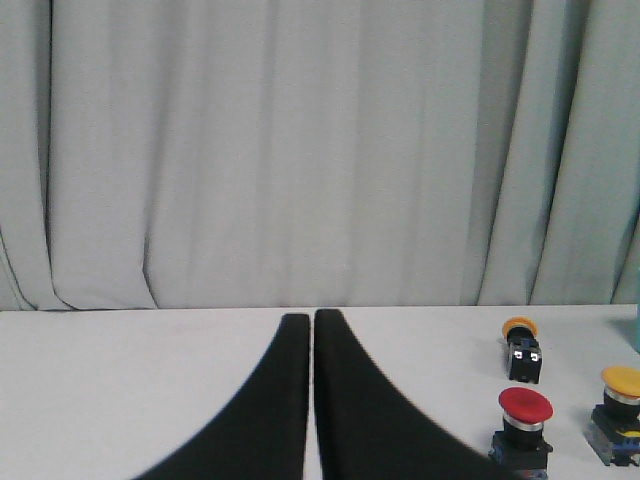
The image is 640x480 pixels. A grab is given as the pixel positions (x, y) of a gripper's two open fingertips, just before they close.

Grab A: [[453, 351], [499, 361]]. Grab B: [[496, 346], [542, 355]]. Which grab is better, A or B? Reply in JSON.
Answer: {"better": "B", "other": "misses"}

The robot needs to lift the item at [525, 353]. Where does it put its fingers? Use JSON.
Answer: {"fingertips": [[486, 356], [552, 364]]}

